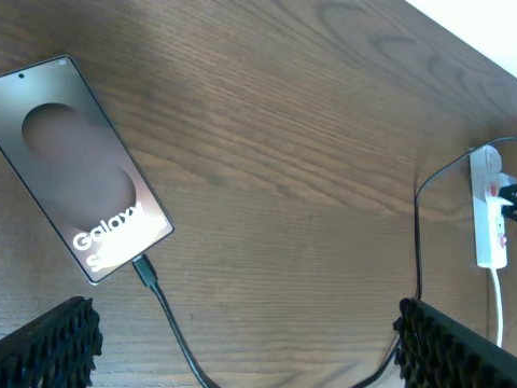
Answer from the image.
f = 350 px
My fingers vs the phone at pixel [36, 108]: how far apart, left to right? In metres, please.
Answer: Roughly 0.160 metres left.
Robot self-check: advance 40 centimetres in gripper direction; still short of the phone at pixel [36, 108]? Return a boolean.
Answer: false
